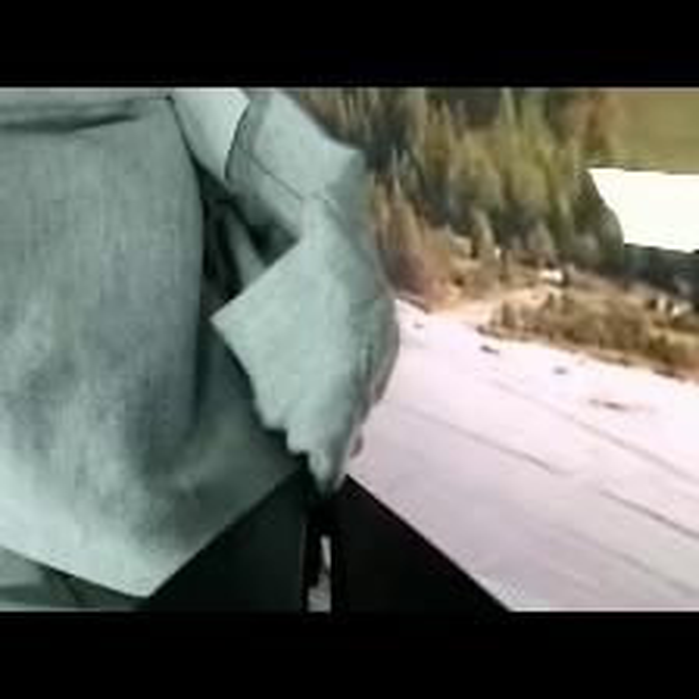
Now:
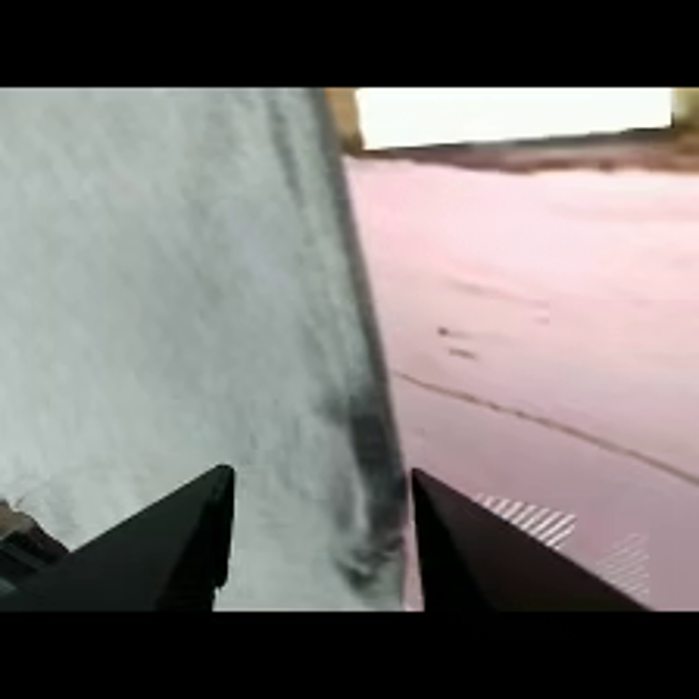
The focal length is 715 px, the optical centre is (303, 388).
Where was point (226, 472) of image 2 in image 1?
on the gripper
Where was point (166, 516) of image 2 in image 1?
on the gripper
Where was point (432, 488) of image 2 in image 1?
on the gripper
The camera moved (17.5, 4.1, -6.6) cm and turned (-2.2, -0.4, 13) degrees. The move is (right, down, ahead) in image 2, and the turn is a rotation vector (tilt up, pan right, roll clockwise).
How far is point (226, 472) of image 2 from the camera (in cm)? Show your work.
Same point in image 1: it moves with the camera, so can't triangulate
Depth ≈ 15.9 cm
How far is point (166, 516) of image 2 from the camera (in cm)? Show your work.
Same point in image 1: it moves with the camera, so can't triangulate
Depth ≈ 13.2 cm
